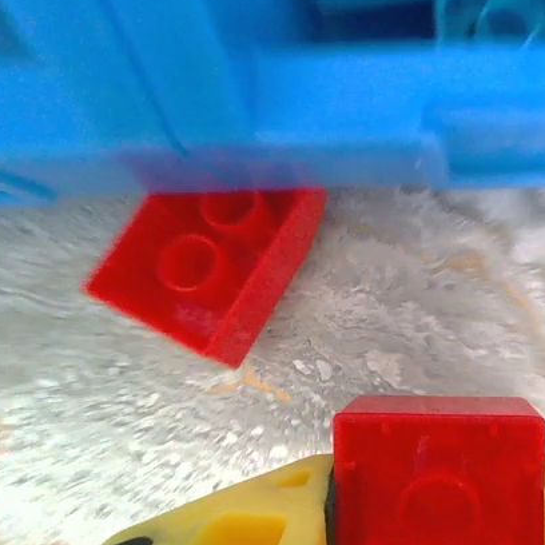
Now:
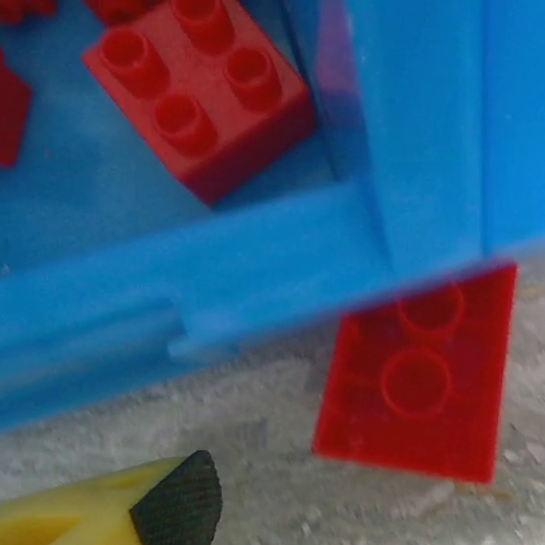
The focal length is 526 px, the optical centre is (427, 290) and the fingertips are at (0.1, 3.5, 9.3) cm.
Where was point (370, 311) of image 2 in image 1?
[178, 195]
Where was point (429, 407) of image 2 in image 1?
[193, 286]
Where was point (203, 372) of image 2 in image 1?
[62, 218]
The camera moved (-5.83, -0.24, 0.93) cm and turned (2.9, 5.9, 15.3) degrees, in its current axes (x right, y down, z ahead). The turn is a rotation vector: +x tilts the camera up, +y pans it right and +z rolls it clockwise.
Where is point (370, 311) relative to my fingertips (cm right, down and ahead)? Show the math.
In image 1: (178, 195)
Lens distortion: small
Corrected for the turn = (178, 195) rotated by (-2.9, -5.9, -15.3) degrees = (96, 297)
Disparity in x = 96 − 370 = -274 px
Pixels from centre = 96 − 427 = -331 px
Depth = (focal length × move right − pixels from centre × move ahead) ÷ disparity = (526 × (-5.83) − (-331) × 0.93) ÷ (-274) = (-3066.58 − (-307.83)) ÷ (-274) = -2758.75 ÷ (-274) = 10.1 cm
Right of the camera = (x − centre x) × depth ÷ focal length = (370 − 427) × 10.1 ÷ 526 = -1.1 cm
Down from the camera = (y − centre y) × depth ÷ focal length = (311 − 290) × 10.1 ÷ 526 = 0.4 cm
From the fingertips = (right, down, depth) − fingertips = (-1.1, 0.4, 10.1) − (0.1, 3.5, 9.3) = (-1.2, -3.1, 0.8) cm
Would the fingertips close on that exact spot? no
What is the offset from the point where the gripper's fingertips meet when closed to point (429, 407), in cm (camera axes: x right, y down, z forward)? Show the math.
In image 1: (193, 286)
Lens distortion: small
Corrected for the turn = (193, 286) rotated by (-2.9, -5.9, -15.3) degrees = (136, 386)
Disparity in x = 136 − 429 = -293 px
Pixels from centre = 136 − 427 = -291 px
Depth = (focal length × move right − pixels from centre × move ahead) ÷ disparity = (526 × (-5.83) − (-291) × 0.93) ÷ (-293) = (-3066.58 − (-270.63)) ÷ (-293) = -2795.95 ÷ (-293) = 9.5 cm
Right of the camera = (x − centre x) × depth ÷ focal length = (429 − 427) × 9.5 ÷ 526 = 0.0 cm
Down from the camera = (y − centre y) × depth ÷ focal length = (407 − 290) × 9.5 ÷ 526 = 2.1 cm
From the fingertips = (right, down, depth) − fingertips = (0.0, 2.1, 9.5) − (0.1, 3.5, 9.3) = (-0.1, -1.4, 0.2) cm
Would the fingertips close on that exact spot? maybe
